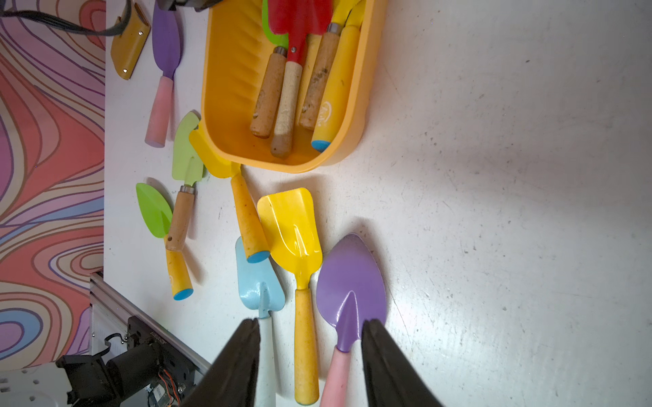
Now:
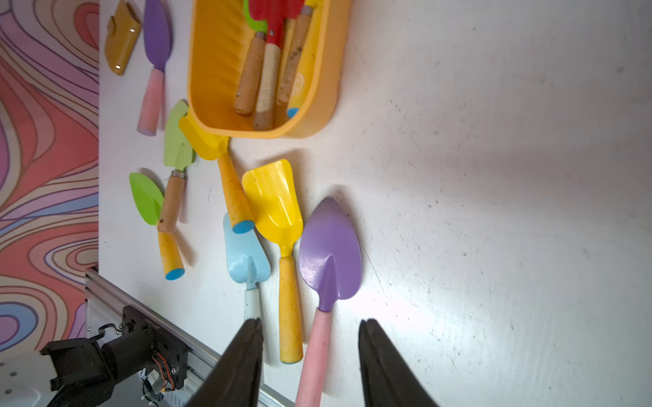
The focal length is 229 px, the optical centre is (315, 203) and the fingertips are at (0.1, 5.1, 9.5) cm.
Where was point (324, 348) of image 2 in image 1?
[342, 391]
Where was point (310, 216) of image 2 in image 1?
[330, 250]
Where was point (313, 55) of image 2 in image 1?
[343, 82]
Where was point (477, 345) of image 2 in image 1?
out of view
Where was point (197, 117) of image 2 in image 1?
[210, 137]
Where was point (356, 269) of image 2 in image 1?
[379, 310]
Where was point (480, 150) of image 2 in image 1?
[528, 197]
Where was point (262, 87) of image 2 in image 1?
[281, 108]
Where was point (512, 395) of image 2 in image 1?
out of view
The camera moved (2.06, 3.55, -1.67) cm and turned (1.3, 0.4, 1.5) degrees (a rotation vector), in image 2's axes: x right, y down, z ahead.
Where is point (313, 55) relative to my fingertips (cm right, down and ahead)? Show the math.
Same point in image 1: (343, 82)
Lens distortion: small, but non-square pixels can throw off triangulation
Estimated depth ≈ 21.1 cm
Right of the camera ≈ -0.2 cm
Down from the camera ≈ -12.7 cm
From the fingertips = (right, down, depth) - fingertips = (-0.2, -12.7, 21.1) - (0.1, 5.1, 9.5) = (-0.3, -17.8, 11.6) cm
Would closing now pinch that exact spot? no
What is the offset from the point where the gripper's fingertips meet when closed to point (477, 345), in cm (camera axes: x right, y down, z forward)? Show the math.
Same point in image 1: out of view, so can't triangulate
Estimated depth ≈ 18.7 cm
Right of the camera ≈ 13.3 cm
Down from the camera ≈ 10.9 cm
From the fingertips = (right, down, depth) - fingertips = (13.3, 10.9, 18.7) - (0.1, 5.1, 9.5) = (13.2, 5.8, 9.2) cm
Would closing now pinch that exact spot? no
